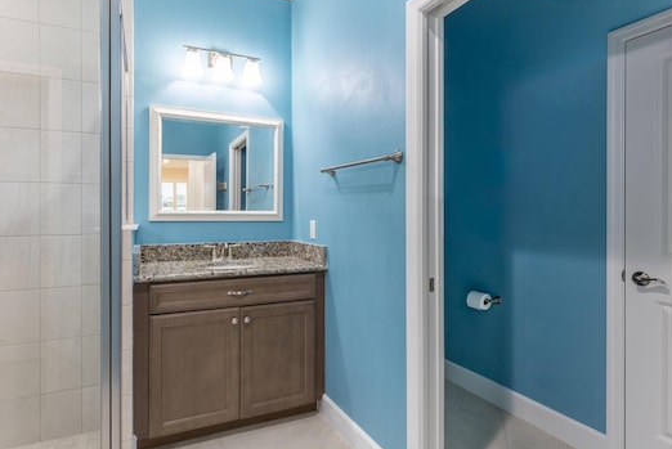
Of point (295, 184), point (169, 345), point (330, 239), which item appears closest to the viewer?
point (169, 345)

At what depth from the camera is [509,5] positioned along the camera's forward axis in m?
2.35

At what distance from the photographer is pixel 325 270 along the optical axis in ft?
7.46

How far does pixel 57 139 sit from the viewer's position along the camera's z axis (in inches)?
56.7

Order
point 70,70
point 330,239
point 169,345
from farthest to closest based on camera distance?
point 330,239, point 169,345, point 70,70

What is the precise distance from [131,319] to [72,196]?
0.59 metres

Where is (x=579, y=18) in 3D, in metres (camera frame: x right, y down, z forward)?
(1.22, -1.04, 2.00)

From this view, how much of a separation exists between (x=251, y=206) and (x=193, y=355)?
3.53ft

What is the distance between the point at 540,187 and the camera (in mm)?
2231

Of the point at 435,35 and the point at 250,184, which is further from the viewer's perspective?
the point at 250,184

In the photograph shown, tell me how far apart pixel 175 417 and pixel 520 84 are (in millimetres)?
2651

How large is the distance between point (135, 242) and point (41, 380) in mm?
920

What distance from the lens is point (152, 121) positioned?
2.30 m

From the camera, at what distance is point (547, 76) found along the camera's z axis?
2175mm

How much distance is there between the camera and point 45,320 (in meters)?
1.49

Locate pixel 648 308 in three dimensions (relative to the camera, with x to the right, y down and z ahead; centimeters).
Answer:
(137, 37, 179)

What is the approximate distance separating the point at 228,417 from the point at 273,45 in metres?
2.41

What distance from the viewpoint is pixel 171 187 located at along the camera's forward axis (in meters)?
2.38

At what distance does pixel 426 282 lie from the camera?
5.10ft

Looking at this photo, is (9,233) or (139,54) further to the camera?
(139,54)

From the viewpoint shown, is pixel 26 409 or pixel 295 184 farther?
pixel 295 184

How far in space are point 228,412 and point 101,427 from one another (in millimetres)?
688

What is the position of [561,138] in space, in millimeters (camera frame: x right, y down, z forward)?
(1195, -461, 2117)
